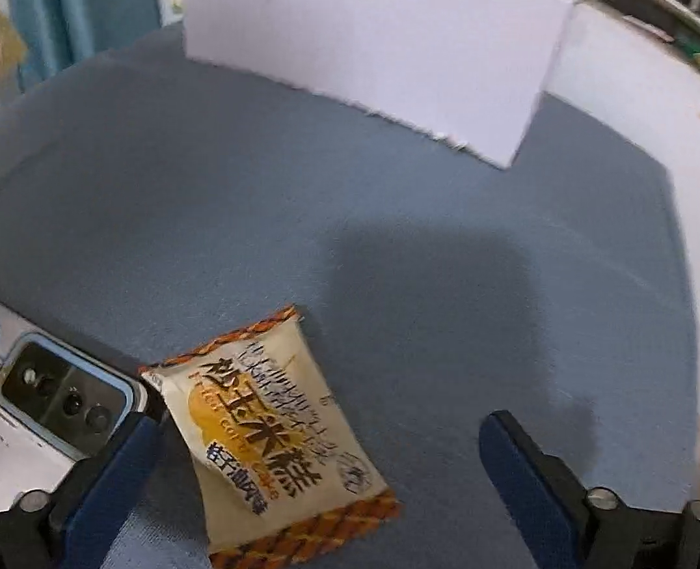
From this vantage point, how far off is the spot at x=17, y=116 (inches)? 8.8 in
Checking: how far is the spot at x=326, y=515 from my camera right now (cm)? 10.2 cm
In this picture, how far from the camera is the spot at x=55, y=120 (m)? 0.220 m
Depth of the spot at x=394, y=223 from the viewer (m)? 0.188 m
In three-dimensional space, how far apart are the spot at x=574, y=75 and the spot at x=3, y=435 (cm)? 53.1 cm
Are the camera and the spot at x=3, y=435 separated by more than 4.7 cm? Yes
